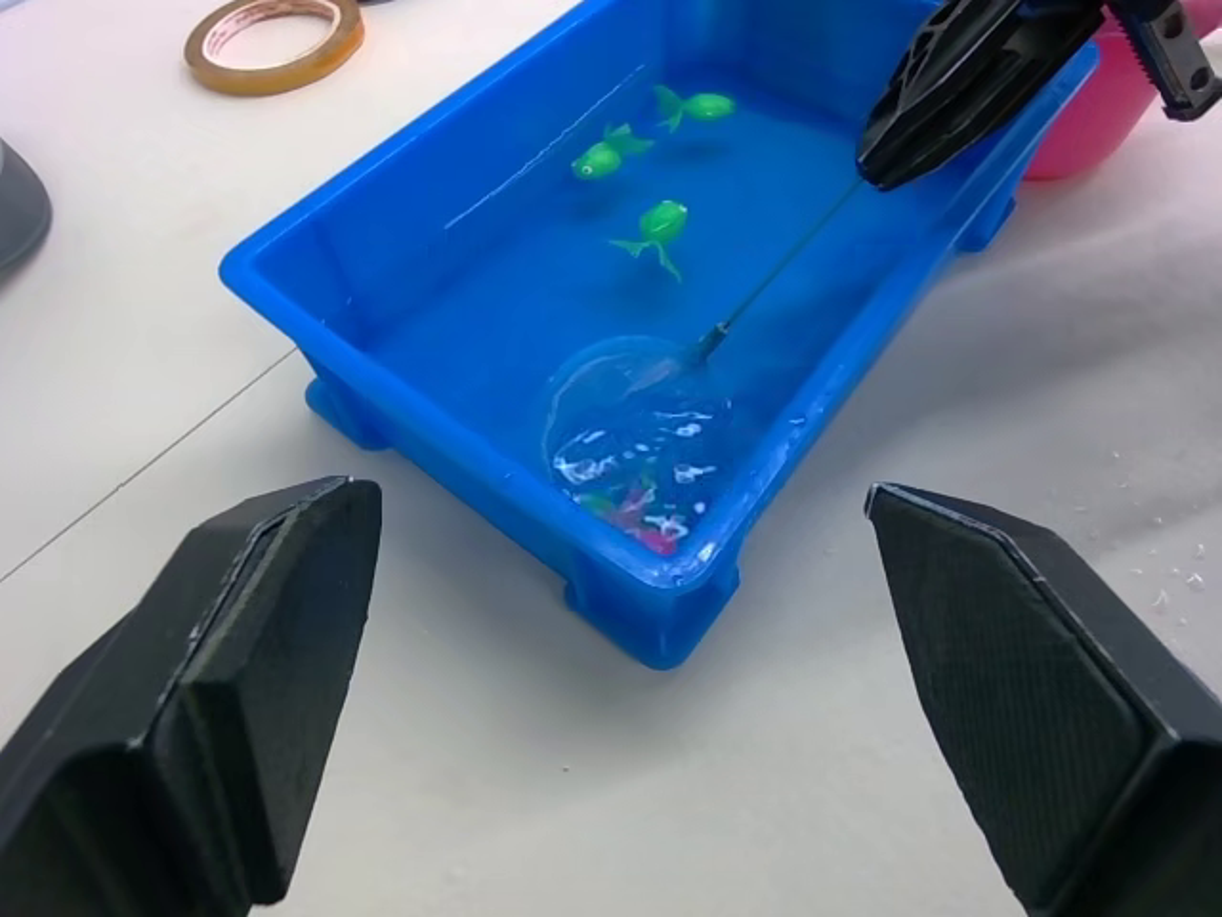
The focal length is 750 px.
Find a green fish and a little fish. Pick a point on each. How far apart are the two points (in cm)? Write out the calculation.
Green fish: pixel (707, 106), depth ≈ 34.3 cm
Little fish: pixel (600, 161), depth ≈ 32.6 cm
Offset in the image plane ≈ 5.9 cm
Depth offset = 34.3 − 32.6 = 1.7 cm
Straight-line distance = √(offset in the image plane² + depth offset²) = √(5.9² + 1.7²) = 6.1 cm
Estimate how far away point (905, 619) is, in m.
0.090
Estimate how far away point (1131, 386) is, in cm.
26.9
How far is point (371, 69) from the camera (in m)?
0.409
